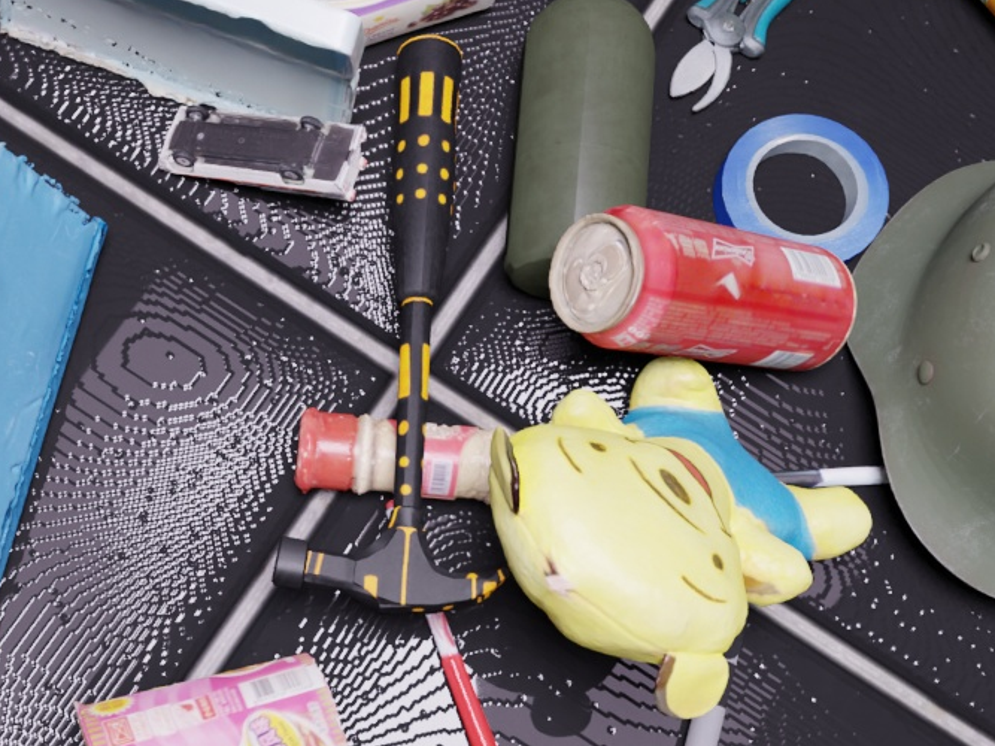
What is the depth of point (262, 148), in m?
0.70
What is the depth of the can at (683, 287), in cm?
67.4
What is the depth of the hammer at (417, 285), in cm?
68.7
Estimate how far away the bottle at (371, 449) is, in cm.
69.1
